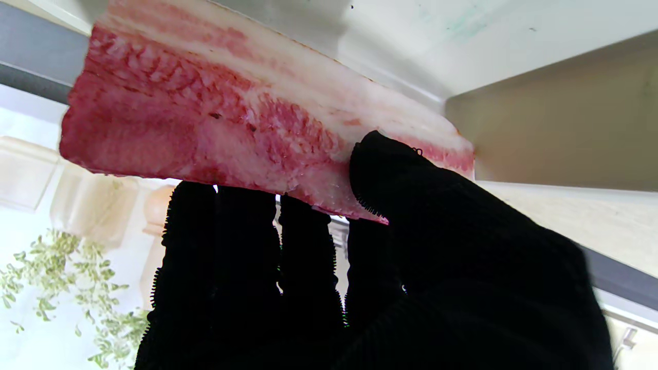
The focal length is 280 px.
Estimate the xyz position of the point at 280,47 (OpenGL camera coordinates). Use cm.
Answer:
(-1.3, 4.7, -9.4)

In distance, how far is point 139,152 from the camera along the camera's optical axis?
76 mm

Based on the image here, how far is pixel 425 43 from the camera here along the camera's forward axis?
110 millimetres

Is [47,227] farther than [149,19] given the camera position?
Yes

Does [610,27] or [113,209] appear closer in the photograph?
[610,27]

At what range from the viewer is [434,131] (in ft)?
0.41

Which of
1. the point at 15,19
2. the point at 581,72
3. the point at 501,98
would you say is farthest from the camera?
the point at 15,19

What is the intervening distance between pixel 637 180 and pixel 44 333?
17.98 inches

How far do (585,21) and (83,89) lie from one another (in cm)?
13.7

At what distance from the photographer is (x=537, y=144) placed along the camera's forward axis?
11.2 centimetres

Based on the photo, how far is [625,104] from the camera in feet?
0.28

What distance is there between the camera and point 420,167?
3.11 inches

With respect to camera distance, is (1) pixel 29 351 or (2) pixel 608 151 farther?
(1) pixel 29 351

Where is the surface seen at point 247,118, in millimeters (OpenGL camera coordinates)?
(-22, 21, -87)

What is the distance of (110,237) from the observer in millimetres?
306

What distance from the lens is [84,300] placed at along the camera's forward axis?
0.966 ft

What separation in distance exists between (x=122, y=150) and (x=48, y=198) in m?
0.33

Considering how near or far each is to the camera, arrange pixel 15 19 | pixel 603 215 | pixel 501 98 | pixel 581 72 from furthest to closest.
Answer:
1. pixel 15 19
2. pixel 603 215
3. pixel 501 98
4. pixel 581 72

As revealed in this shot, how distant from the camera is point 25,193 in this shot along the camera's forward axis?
0.29 metres

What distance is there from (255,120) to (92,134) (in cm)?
4.2

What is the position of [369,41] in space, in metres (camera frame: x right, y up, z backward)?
(0.022, 0.063, -0.121)

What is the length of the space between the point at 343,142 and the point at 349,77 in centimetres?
2.6

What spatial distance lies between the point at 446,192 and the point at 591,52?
7.6cm
